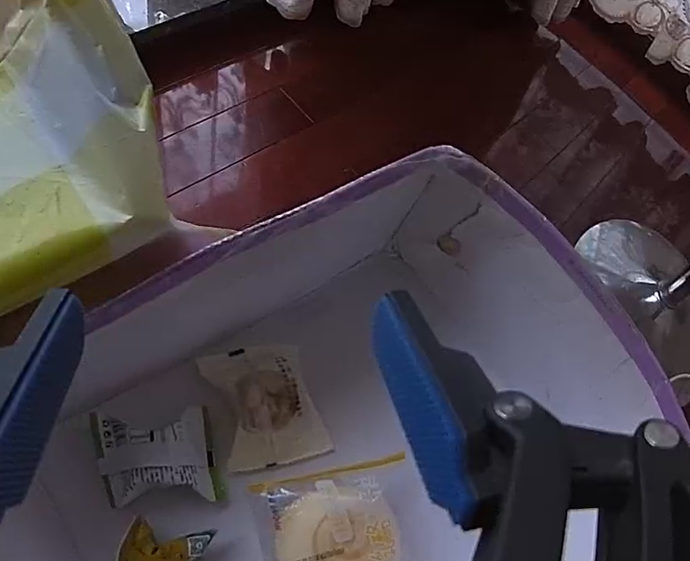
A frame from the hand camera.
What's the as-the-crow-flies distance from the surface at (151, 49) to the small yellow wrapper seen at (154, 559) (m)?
The estimated distance from the small yellow wrapper seen at (154, 559) to the surface at (151, 49) is 1.119 m.
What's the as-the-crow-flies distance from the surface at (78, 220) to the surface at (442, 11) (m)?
The estimated distance from the surface at (442, 11) to the surface at (78, 220) is 1.496 m.
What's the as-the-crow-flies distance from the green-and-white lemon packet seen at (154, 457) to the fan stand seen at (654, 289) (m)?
The estimated distance from the fan stand seen at (654, 289) to the green-and-white lemon packet seen at (154, 457) is 1.032 m.
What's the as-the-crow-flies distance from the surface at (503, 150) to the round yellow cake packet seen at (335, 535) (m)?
The estimated distance from the round yellow cake packet seen at (335, 535) to the surface at (503, 150) is 1.140 m.
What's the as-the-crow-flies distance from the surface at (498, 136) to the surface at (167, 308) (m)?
The estimated distance from the surface at (167, 308) to the surface at (498, 136) is 1.170 m.
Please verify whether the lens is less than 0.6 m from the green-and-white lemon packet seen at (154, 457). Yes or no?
Yes
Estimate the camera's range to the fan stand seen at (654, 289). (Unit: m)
The z-distance from the camera to the fan stand seen at (654, 289) is 0.998 m.
